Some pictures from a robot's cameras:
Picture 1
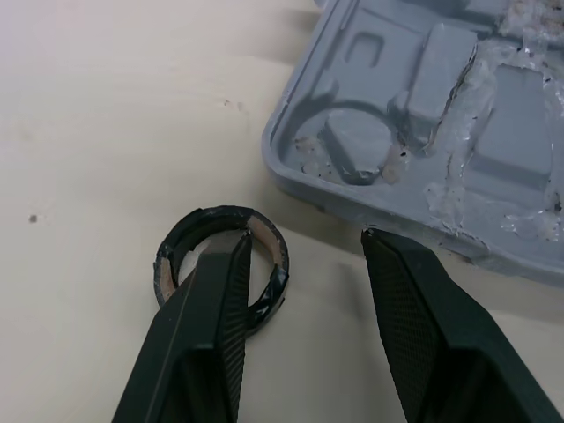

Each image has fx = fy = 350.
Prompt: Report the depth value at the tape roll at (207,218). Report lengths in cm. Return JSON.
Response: {"result_cm": 10.7}

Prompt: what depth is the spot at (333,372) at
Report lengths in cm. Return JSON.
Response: {"result_cm": 9.4}

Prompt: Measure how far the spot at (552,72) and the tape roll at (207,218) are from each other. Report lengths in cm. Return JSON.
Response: {"result_cm": 14.6}

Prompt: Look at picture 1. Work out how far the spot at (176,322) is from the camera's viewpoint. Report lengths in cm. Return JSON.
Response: {"result_cm": 6.3}

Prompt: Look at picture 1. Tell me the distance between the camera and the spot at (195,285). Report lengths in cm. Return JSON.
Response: {"result_cm": 6.9}

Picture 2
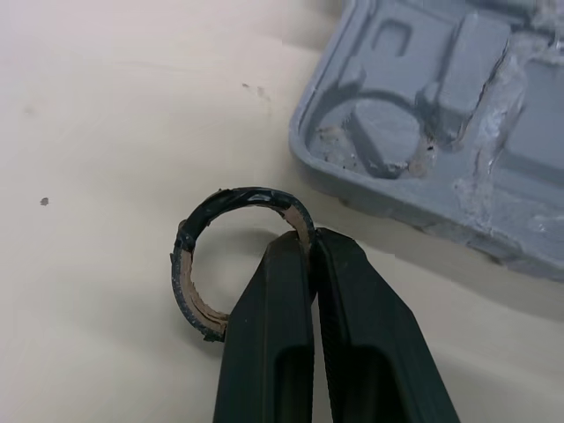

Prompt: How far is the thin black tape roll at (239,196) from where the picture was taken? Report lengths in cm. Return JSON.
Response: {"result_cm": 9.5}

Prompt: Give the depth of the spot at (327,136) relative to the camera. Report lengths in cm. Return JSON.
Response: {"result_cm": 11.9}

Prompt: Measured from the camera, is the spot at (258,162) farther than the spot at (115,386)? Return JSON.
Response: {"result": true}

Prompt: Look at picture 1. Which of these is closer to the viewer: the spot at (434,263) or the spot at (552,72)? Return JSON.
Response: {"result": "spot at (434,263)"}

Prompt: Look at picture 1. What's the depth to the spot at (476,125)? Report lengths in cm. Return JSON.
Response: {"result_cm": 12.6}

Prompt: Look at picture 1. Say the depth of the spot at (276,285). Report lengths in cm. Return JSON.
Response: {"result_cm": 10.1}

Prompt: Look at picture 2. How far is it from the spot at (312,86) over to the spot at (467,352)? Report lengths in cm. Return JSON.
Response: {"result_cm": 9.5}

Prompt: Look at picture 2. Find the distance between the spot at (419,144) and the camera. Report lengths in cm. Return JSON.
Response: {"result_cm": 11.8}

